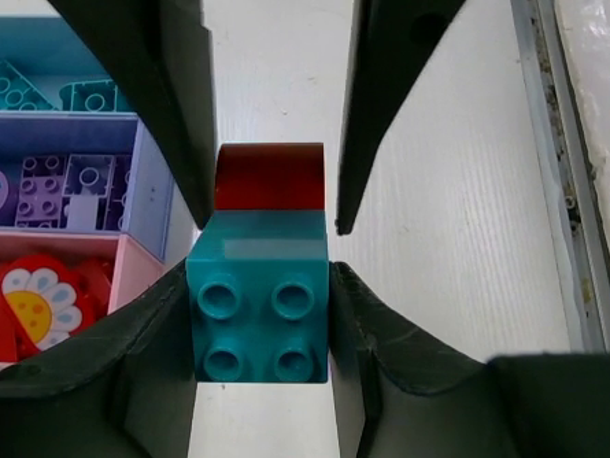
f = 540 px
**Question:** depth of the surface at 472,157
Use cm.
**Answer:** 37.7 centimetres

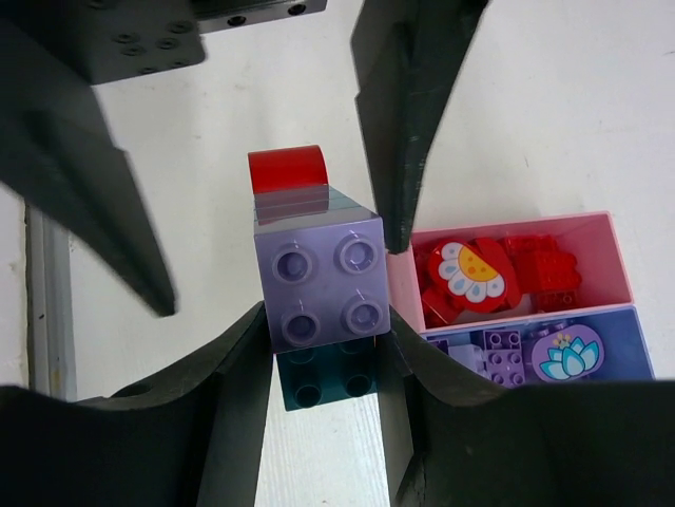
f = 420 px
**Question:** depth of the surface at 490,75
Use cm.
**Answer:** 42.5 centimetres

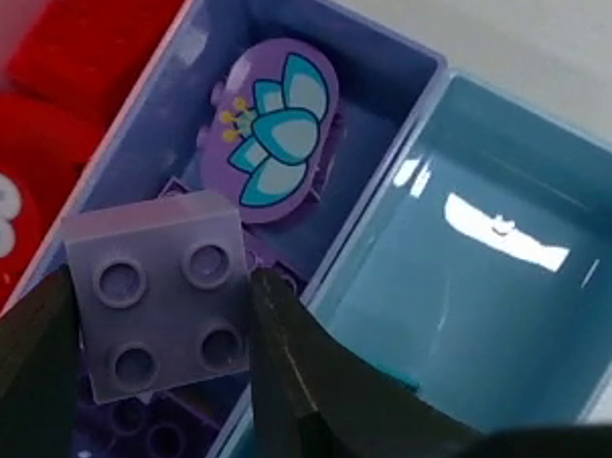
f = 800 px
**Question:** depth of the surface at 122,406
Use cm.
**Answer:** 27.2 centimetres

